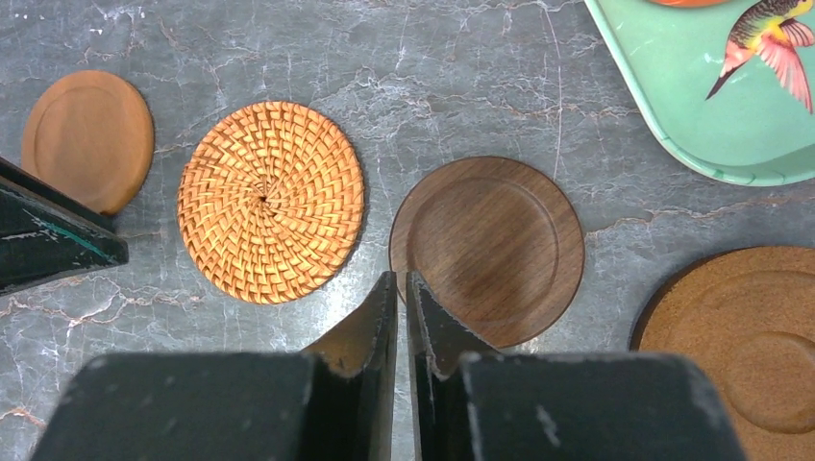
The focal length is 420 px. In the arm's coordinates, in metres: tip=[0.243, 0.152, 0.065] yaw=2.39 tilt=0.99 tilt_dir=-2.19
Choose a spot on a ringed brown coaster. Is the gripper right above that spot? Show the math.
Ringed brown coaster: at (270, 191)
Going straight down, the gripper lands at: (426, 277)
Error right in the picture ≈ -0.082 m
Error up in the picture ≈ 0.045 m
Picture right, in the arm's axes = (cos(yaw), sin(yaw)) = (cos(2.39), sin(2.39)) = (-0.731, 0.683)
Picture up, in the arm's axes = (-sin(yaw), cos(yaw)) = (-0.683, -0.731)
Move = error right × picture right + error up × picture up = -0.082 × (-0.731, 0.683) + 0.045 × (-0.683, -0.731) = (0.029, -0.089) m
Goal = tip + move = (0.243, 0.152) + (0.029, -0.089) = (0.272, 0.063) m
Length of the move = √(0.029² + (-0.089)²) = 0.094 m
Lined up (within 0.02 m)? 0.094 ≥ 0.02, so no
